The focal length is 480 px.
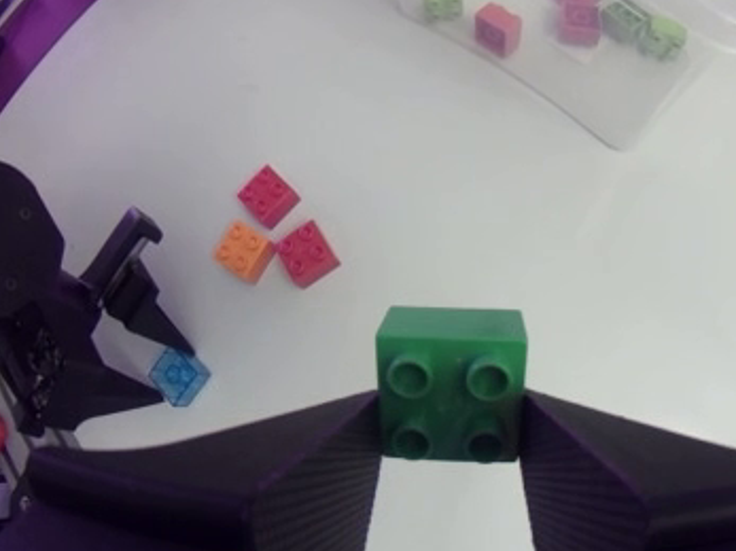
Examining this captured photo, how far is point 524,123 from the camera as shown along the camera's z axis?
1.067ft

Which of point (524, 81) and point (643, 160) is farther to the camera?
point (524, 81)

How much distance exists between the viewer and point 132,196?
0.380 meters

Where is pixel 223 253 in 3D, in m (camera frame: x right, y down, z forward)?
(-0.101, -0.015, 0.325)

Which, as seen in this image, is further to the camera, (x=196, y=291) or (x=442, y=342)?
(x=196, y=291)

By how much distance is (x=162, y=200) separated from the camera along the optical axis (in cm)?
37.2

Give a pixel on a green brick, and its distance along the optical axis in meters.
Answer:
(457, 378), 0.093 meters

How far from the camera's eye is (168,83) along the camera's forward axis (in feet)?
1.328

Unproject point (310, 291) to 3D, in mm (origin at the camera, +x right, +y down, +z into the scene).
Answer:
(-39, 11, 326)

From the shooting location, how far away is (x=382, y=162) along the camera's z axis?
1.111ft

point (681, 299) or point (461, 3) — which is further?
point (461, 3)

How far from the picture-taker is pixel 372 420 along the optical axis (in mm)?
92

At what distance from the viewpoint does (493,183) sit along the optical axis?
319mm

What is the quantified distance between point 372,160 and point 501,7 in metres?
0.140

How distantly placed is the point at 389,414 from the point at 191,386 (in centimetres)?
25.4

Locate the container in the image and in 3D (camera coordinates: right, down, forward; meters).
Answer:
(728, 13), at (0.139, -0.109, 0.132)

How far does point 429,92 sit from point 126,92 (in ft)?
0.996

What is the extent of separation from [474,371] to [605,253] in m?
0.247

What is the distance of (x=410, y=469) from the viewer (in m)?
0.286
